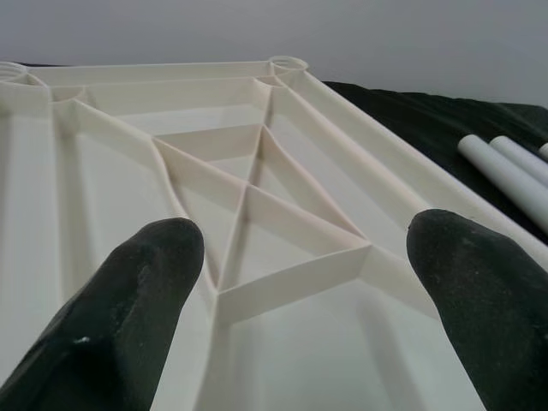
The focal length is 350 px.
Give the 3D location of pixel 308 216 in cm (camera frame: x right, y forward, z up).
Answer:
(2.1, 24.1, -0.8)

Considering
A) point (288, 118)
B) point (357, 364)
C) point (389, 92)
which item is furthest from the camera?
point (389, 92)

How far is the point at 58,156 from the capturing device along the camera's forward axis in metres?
0.259

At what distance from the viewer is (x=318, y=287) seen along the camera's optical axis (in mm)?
213

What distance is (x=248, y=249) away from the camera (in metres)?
0.222

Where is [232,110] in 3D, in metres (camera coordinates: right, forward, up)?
(-0.049, 0.377, 0.103)

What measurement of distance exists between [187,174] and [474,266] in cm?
22.4

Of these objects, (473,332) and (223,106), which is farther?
(223,106)

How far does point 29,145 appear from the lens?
26.2 cm

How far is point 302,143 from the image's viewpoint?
340mm

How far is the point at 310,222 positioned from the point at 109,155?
0.171 metres

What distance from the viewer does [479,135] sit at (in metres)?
0.447

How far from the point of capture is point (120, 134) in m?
0.286

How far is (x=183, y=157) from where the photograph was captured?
0.266 metres

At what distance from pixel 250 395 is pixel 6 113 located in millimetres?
303

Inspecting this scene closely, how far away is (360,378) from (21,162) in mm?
264

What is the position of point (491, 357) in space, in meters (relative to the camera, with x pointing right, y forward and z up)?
(0.042, 0.068, -0.030)

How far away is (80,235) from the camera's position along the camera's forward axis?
0.204 meters

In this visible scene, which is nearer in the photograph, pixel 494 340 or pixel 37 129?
pixel 494 340

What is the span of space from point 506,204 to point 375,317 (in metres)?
0.221

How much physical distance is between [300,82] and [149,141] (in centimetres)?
23.6

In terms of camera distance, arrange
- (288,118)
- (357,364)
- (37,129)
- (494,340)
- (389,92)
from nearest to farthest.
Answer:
(494,340), (357,364), (37,129), (288,118), (389,92)

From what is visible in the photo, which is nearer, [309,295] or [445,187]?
[309,295]
